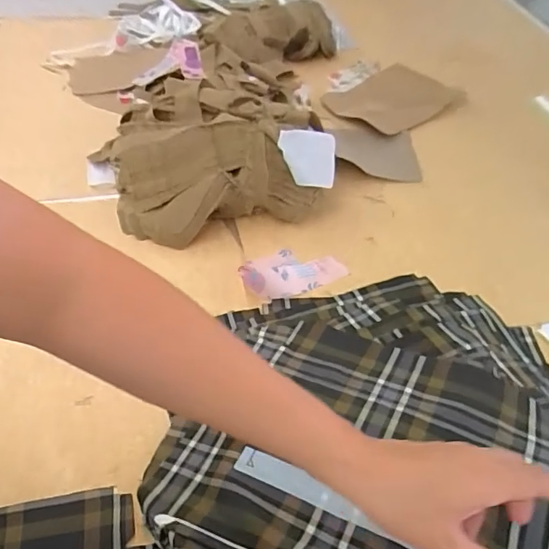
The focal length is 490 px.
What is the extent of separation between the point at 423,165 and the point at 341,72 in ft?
0.971

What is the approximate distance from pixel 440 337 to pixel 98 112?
66.5 cm

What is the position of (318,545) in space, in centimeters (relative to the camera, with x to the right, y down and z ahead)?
(3.4, 20.9, 36.4)

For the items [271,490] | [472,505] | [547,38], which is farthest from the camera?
[547,38]

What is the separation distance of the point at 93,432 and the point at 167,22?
82.4 centimetres

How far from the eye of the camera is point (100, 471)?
449mm

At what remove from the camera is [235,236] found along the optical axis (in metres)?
0.674

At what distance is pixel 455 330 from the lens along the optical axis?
0.554 metres

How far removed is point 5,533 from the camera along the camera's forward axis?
1.333 ft

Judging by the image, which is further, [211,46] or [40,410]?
[211,46]

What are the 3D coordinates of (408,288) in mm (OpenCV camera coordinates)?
(167, 19, 619)

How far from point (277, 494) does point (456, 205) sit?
0.513m

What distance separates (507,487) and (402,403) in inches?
6.88

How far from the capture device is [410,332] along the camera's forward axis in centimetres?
55.4

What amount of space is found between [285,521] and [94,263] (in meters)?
0.256

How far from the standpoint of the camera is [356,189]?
0.721 m

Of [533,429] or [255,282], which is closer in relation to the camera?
[533,429]

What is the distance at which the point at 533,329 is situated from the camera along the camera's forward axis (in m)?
0.588

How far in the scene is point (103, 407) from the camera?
494 mm

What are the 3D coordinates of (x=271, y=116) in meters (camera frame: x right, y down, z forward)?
(-0.004, -0.219, 0.688)

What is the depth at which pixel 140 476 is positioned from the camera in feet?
1.469

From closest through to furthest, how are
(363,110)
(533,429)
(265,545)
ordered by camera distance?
1. (265,545)
2. (533,429)
3. (363,110)

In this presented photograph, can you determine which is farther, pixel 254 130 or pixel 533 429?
pixel 254 130
